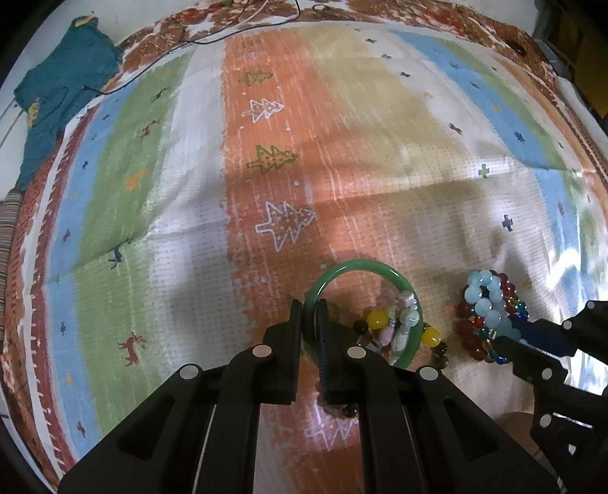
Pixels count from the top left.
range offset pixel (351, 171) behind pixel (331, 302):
30 mm.
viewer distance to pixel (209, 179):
172 mm.
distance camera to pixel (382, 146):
178 mm.
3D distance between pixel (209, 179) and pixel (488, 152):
273 mm.
